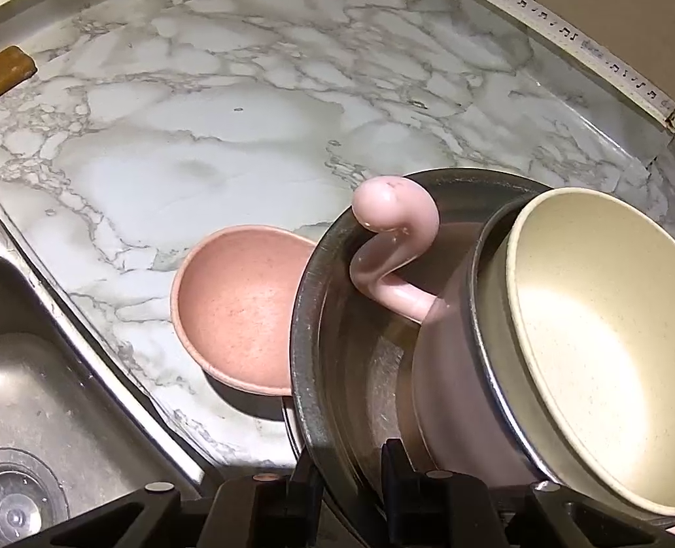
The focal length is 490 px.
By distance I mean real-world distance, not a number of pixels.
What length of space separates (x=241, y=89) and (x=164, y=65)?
2.82 inches

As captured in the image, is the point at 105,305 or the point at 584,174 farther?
the point at 584,174

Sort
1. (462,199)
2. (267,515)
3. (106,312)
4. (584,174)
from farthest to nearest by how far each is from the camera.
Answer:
(584,174)
(106,312)
(462,199)
(267,515)

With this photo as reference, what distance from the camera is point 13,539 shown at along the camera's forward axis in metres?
0.287

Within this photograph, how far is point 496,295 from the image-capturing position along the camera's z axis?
12.7cm

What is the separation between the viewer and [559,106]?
16.75 inches

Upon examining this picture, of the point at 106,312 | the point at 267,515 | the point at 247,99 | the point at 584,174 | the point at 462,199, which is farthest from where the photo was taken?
the point at 584,174

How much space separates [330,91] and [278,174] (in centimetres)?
10.1

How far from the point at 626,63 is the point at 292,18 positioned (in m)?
0.313

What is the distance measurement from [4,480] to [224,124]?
32.7 cm

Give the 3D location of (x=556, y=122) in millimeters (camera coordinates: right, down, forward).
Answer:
(200, -145, 408)

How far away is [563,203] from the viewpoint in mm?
154

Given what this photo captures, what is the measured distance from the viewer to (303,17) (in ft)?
1.382

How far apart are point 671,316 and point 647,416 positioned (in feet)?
0.139

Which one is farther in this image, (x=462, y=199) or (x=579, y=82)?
(x=579, y=82)

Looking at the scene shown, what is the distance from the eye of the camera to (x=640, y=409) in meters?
0.167

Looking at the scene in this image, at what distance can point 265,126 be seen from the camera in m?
0.326

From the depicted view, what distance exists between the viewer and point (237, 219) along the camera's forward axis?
0.919 feet

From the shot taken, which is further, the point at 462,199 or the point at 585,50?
the point at 585,50

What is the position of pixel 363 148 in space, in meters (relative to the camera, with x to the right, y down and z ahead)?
(0.017, -0.087, 0.331)

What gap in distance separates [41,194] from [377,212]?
0.239 meters

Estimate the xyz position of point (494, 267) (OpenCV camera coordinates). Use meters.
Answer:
(0.043, -0.003, 0.132)

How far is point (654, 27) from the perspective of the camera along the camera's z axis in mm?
330
